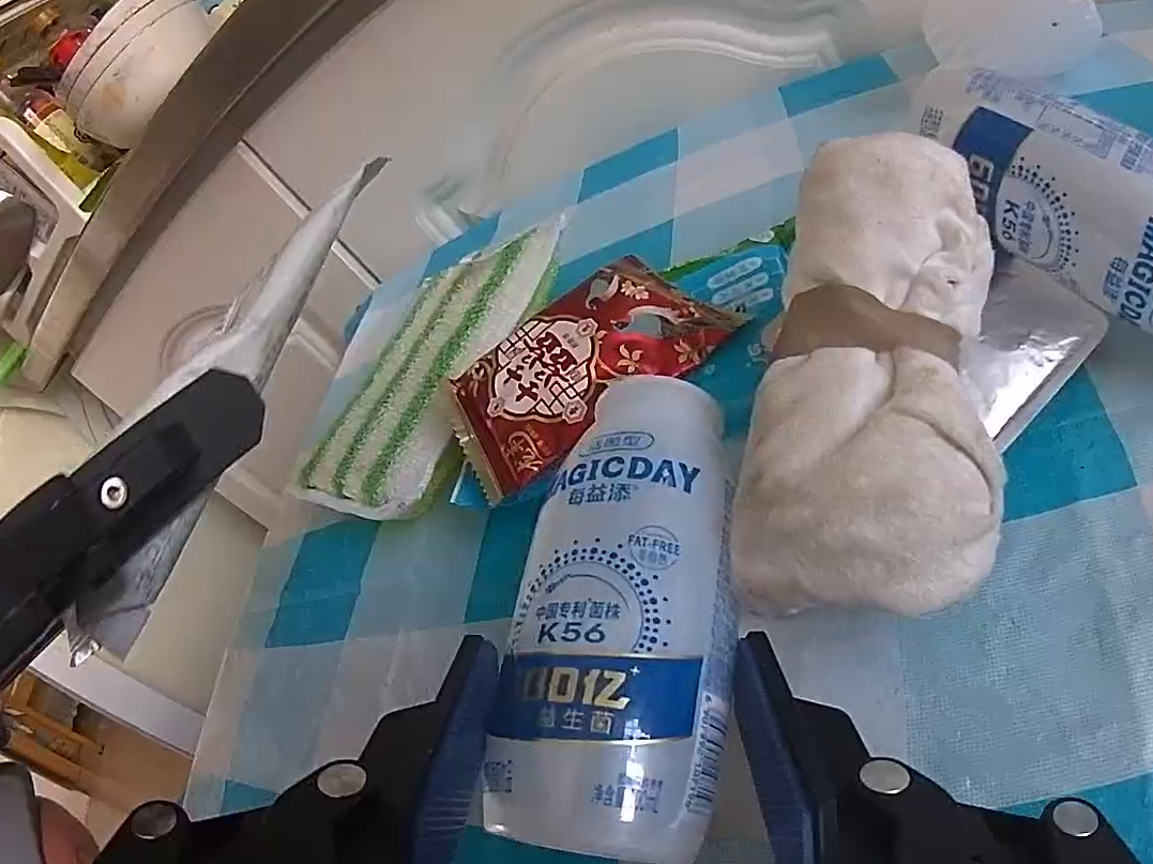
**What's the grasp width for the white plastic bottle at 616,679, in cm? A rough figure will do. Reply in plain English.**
The physical width of the white plastic bottle at 616,679 comes out to 4cm.

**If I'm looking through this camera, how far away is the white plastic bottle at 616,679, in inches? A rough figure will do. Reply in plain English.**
Measured from the camera, the white plastic bottle at 616,679 is 4in away.

